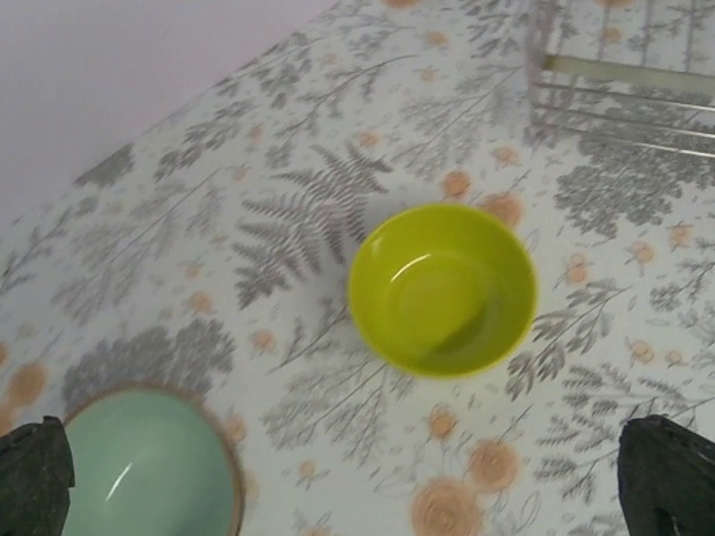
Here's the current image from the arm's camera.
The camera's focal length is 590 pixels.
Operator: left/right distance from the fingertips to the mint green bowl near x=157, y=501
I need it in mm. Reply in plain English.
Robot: The off-center distance of the mint green bowl near x=157, y=501 from the gripper centerline is 105 mm left.
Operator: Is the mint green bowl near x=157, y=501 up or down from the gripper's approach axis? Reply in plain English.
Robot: In the gripper's own frame, the vertical direction toward the mint green bowl near x=157, y=501 is down.
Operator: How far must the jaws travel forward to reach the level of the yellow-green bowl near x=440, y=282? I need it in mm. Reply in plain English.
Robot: Looking down the gripper's axis, the fingertips are behind the yellow-green bowl near x=440, y=282 by 276 mm.
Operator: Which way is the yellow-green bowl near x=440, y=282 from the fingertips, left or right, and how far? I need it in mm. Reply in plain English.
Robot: Seen from the wrist camera, the yellow-green bowl near x=440, y=282 is offset from the fingertips by 69 mm right.
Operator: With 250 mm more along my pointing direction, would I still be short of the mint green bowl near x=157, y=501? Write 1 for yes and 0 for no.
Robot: 0
